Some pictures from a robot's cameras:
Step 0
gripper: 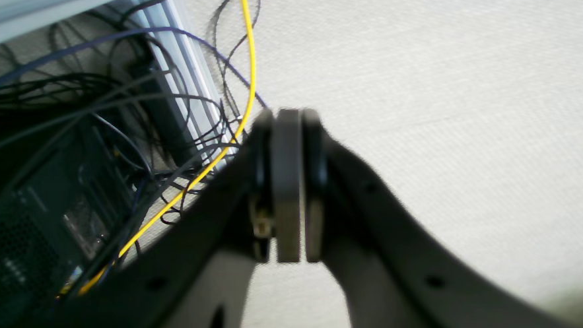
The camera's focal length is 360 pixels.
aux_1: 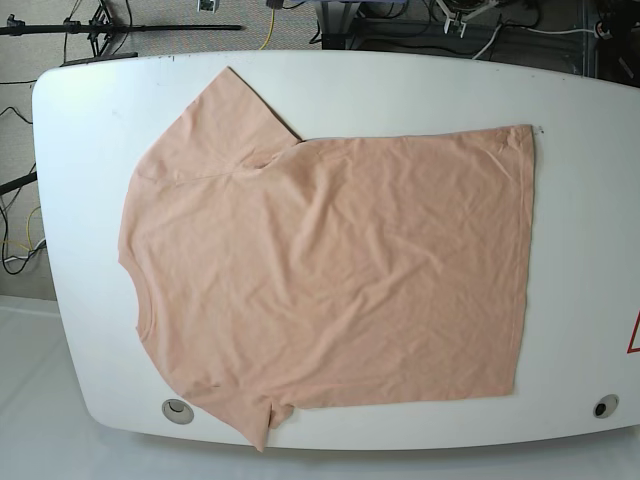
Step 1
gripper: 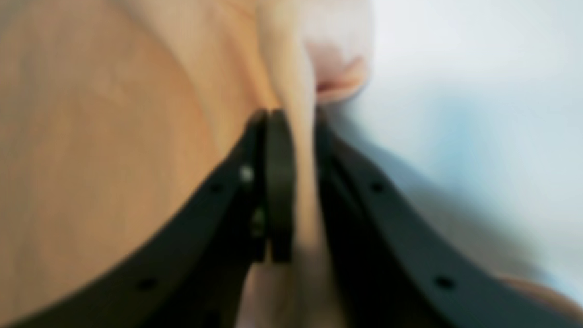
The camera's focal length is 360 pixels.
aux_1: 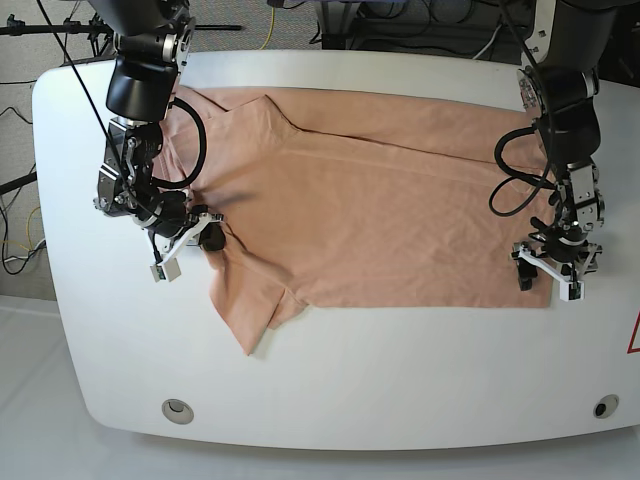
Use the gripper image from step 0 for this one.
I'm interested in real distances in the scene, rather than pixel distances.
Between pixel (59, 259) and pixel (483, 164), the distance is 73 centimetres.
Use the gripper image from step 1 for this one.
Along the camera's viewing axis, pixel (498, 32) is 12 centimetres out.
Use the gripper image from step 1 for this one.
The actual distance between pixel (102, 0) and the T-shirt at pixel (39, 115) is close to 6 centimetres.
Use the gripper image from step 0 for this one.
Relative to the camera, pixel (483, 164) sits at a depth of 71 centimetres.
